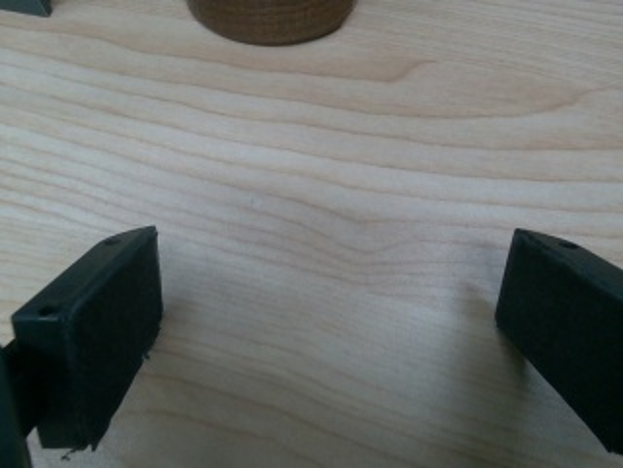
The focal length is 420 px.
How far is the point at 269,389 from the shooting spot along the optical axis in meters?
0.094

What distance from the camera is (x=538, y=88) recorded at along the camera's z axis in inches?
5.48

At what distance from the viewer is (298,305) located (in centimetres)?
10.3

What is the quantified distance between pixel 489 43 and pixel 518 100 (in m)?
0.026

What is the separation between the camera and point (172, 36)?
145mm

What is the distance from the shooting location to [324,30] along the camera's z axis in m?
0.144

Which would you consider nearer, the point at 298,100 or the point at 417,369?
the point at 417,369

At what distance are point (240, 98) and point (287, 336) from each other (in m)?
0.077

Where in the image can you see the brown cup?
(271,18)

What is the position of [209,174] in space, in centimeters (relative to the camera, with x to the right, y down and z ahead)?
(-2.9, -1.7, 11.9)

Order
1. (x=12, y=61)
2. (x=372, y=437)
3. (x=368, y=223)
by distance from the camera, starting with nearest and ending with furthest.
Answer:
(x=372, y=437), (x=368, y=223), (x=12, y=61)

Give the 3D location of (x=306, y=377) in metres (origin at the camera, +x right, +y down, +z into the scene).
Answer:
(-0.001, 0.032, 0.095)

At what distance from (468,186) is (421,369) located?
5.3 cm

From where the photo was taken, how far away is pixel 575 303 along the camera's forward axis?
0.072 meters

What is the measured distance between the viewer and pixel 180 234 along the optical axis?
0.110m

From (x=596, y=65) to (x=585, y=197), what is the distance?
0.056 m

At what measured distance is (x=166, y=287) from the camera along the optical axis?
4.08 inches

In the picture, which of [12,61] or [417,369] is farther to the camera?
[12,61]
